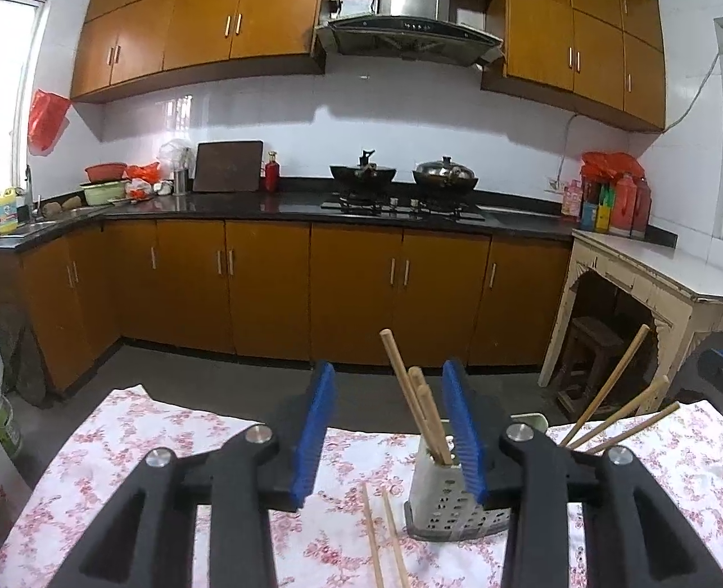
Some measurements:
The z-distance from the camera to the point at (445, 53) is 145.1 cm.
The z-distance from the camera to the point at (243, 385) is 152.5 cm.
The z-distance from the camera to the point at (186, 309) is 156.8 cm.
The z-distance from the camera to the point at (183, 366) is 160.5 cm.
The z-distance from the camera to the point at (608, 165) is 157.7 cm.
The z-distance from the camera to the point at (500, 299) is 150.7 cm.
